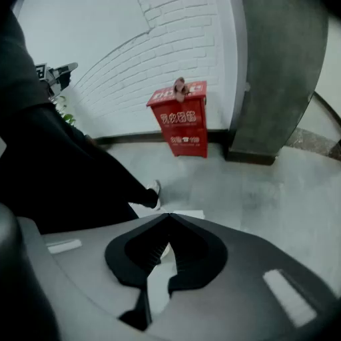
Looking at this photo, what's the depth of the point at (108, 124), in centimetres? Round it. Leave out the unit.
107
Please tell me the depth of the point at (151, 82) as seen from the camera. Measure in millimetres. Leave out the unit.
575
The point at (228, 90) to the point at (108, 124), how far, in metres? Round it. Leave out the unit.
1.28
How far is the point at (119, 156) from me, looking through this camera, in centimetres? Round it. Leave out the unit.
124
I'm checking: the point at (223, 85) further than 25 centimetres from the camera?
Yep.
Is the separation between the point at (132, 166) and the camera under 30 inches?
Nope.
